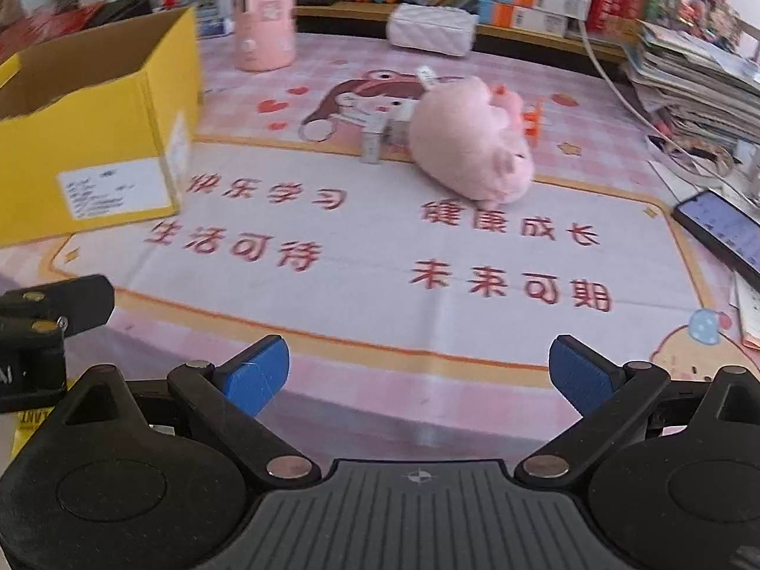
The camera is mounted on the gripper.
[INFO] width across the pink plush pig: 8.7 centimetres
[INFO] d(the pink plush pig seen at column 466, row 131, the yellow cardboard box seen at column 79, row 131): 27.3 centimetres
